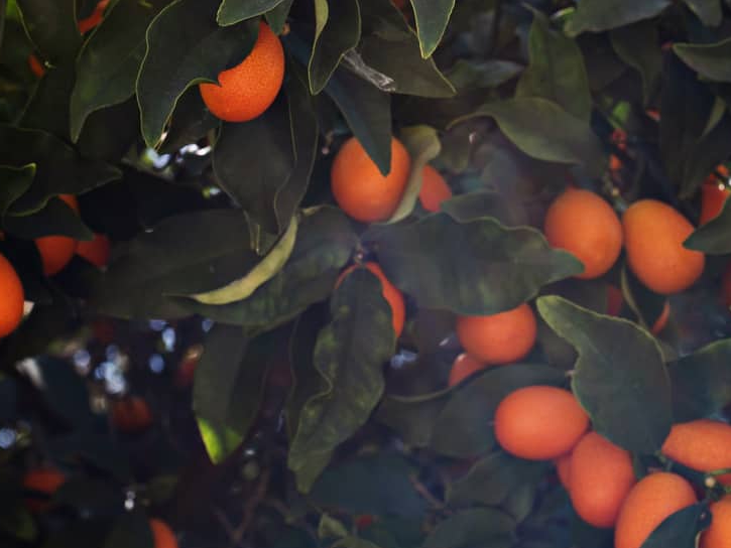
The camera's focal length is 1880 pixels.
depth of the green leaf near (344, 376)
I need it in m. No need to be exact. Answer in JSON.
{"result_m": 0.61}

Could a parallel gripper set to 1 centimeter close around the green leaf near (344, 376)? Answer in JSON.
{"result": false}

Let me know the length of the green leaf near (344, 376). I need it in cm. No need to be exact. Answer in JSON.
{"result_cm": 7}

